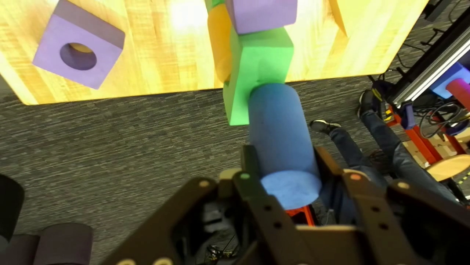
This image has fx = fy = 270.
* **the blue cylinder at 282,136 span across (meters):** 0.035
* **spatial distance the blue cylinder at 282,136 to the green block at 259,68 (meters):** 0.055
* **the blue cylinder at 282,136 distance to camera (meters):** 0.157
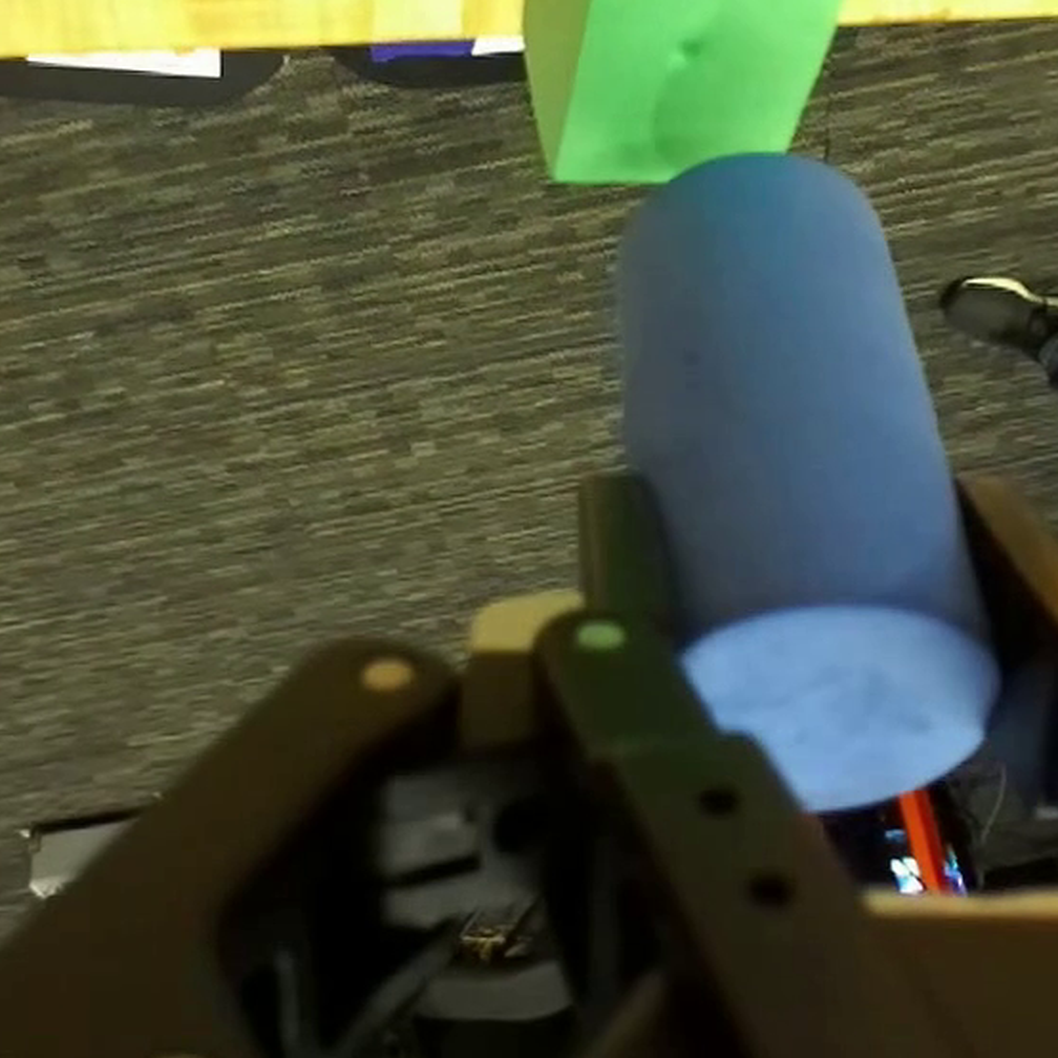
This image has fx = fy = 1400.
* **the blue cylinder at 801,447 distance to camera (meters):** 0.157
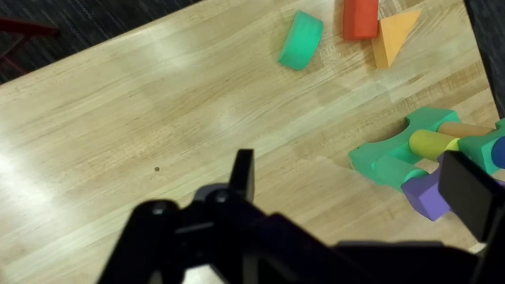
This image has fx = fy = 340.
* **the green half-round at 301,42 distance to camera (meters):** 0.465
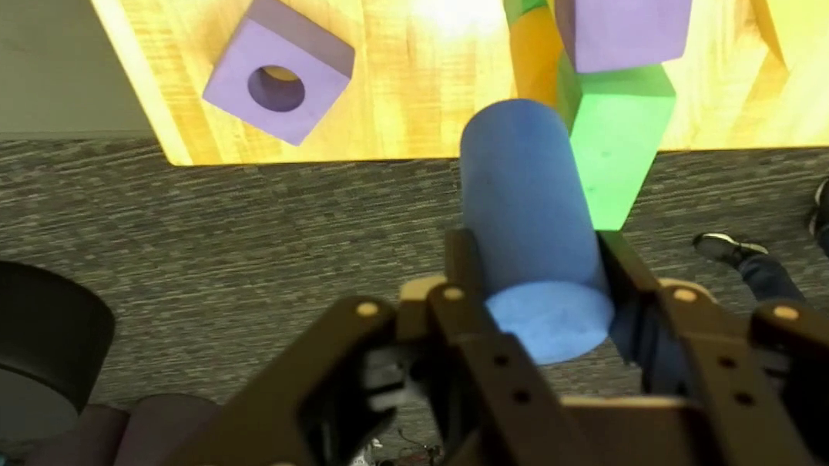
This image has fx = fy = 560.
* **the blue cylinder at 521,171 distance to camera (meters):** 0.169
